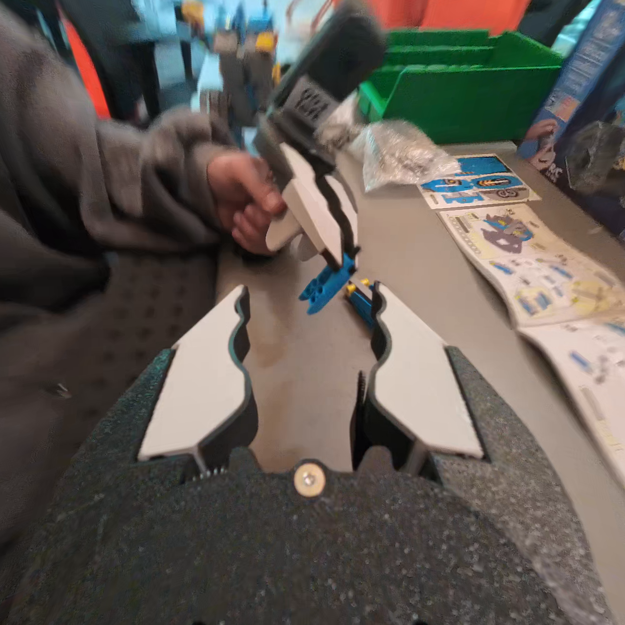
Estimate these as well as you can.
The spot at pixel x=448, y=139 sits 0.452 m from the camera.
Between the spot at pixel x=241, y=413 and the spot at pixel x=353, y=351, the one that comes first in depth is the spot at pixel x=241, y=413.
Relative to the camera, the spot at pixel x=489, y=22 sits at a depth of 0.499 m.
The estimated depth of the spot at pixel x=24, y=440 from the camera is 0.180 m.
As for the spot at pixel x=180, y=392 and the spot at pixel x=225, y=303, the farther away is the spot at pixel x=225, y=303.
